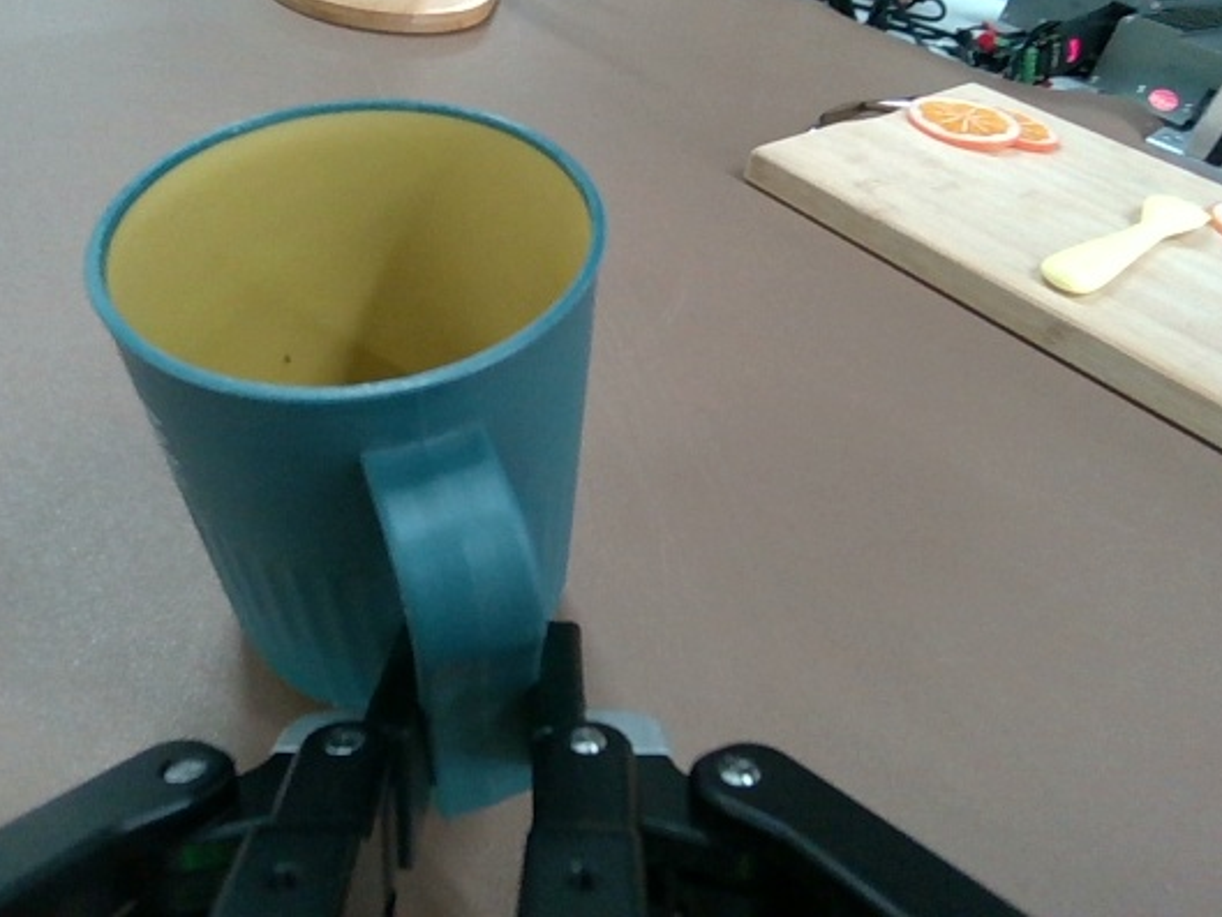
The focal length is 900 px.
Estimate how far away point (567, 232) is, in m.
0.152
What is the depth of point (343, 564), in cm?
12.9
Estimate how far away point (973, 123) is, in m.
0.479
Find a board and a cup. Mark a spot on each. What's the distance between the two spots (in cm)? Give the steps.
Board: pixel (1045, 248), depth ≈ 38.6 cm
Cup: pixel (352, 389), depth ≈ 11.2 cm
Gap across the image ≈ 24.8 cm
Depth gap = 38.6 - 11.2 = 27.4 cm
Total distance = √(gap across the image² + depth gap²) = √(24.8² + 27.4²) = 37.0 cm
